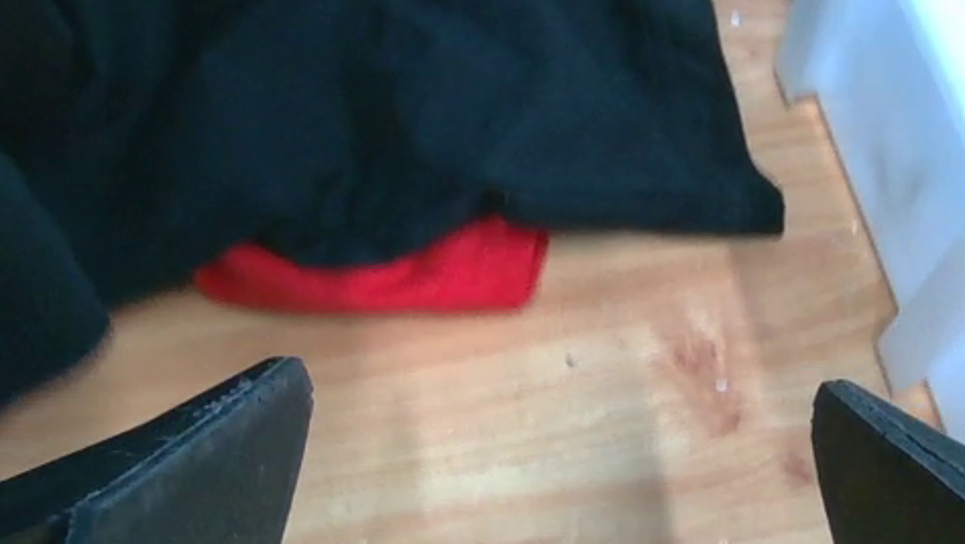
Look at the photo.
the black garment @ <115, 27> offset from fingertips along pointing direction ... 115 millimetres
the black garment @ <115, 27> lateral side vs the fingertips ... left
